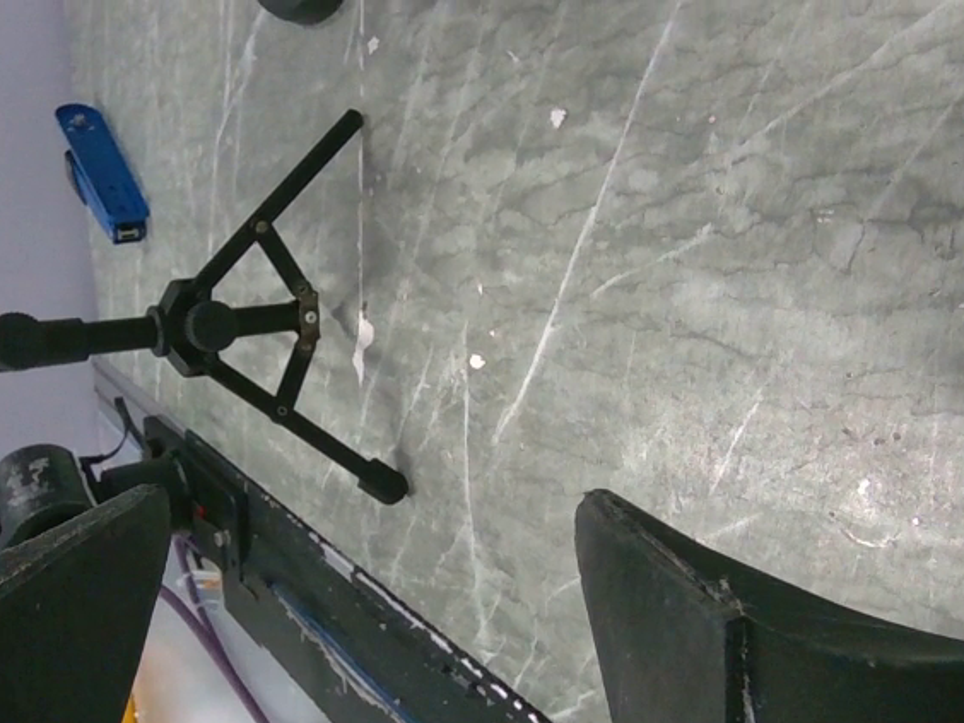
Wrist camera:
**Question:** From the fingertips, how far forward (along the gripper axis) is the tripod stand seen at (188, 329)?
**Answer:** 14.4 cm

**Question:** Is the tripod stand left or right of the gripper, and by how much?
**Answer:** left by 8.4 cm

